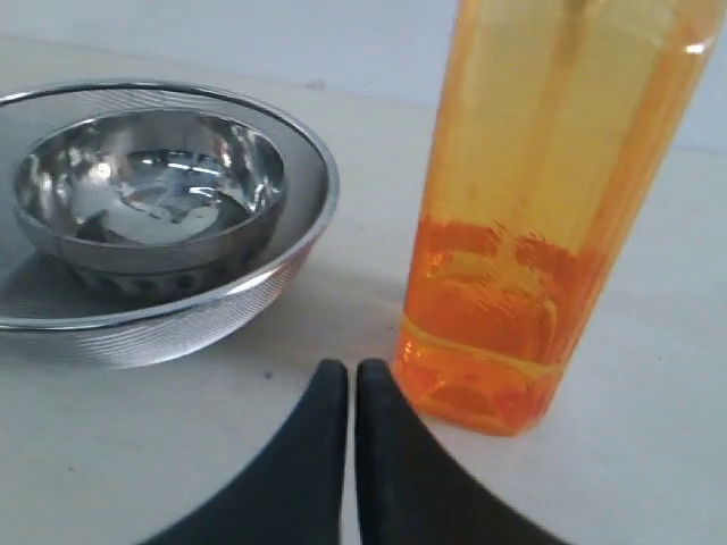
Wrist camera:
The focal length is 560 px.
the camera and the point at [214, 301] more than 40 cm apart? No.
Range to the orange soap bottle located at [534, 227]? 19.4 cm.
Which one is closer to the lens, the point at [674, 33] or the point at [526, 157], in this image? The point at [674, 33].
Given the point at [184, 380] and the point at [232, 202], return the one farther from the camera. The point at [232, 202].
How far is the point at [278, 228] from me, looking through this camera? 29.1 cm.
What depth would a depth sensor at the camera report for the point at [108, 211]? 32.8 cm.
